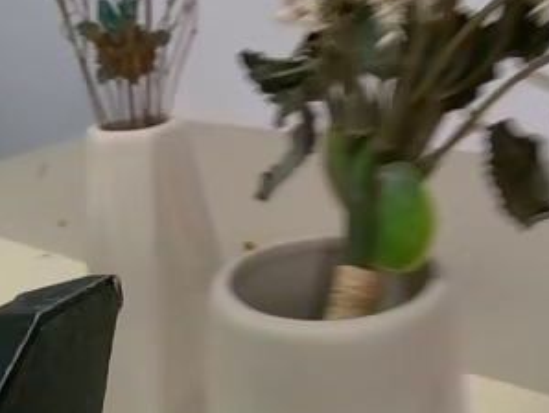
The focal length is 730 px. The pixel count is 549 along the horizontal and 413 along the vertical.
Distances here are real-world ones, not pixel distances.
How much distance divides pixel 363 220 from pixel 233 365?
0.151 feet

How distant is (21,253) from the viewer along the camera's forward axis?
58.9 cm

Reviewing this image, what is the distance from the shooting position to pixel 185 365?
1.068ft

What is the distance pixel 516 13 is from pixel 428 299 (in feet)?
0.20

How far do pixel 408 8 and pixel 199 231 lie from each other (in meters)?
0.20

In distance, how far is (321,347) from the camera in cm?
15.2

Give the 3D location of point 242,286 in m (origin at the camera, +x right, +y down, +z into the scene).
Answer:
(-0.008, 0.020, 0.182)

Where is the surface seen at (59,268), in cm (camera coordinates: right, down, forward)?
(-16.2, 4.7, 55.2)

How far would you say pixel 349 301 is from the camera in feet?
0.60

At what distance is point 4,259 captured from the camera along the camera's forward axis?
1.894ft

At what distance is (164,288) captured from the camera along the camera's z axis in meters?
0.32

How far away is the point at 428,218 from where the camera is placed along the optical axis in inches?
6.63

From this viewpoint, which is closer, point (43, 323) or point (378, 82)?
point (43, 323)

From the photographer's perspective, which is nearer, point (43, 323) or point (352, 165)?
point (43, 323)

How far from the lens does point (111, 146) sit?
30.7 cm

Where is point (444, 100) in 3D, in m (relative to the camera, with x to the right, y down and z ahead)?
(0.038, -0.023, 0.160)

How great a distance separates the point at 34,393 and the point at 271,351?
0.298ft

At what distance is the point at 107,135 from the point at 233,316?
16.8 centimetres

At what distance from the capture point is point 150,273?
1.028ft

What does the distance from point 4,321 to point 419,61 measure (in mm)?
109
